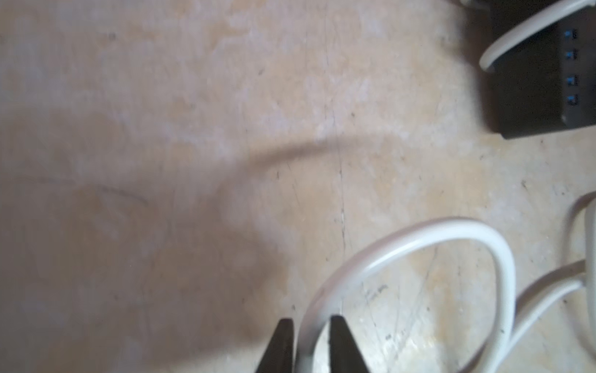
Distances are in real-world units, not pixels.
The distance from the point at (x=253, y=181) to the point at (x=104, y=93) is 8.5 cm.
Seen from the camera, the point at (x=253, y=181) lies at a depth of 13.6 cm.
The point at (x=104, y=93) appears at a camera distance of 13.1 cm.
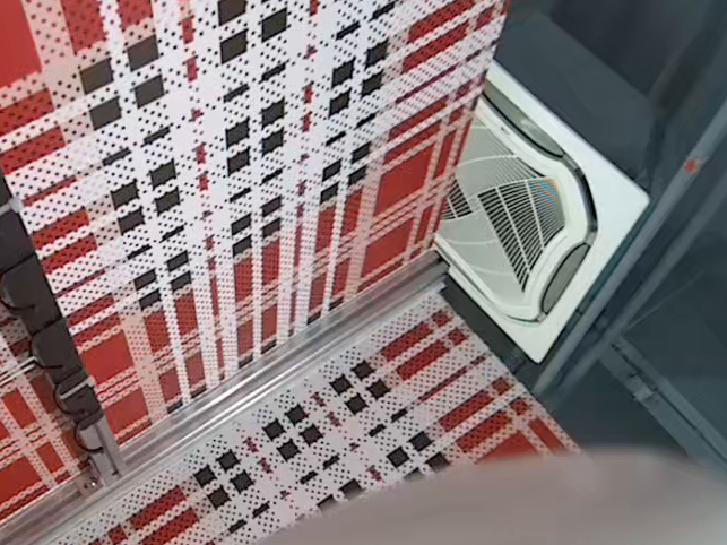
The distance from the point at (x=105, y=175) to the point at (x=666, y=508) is 52.4 cm.
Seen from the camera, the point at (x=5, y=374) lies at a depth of 62.9 cm.
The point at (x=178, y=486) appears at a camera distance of 88.2 cm.
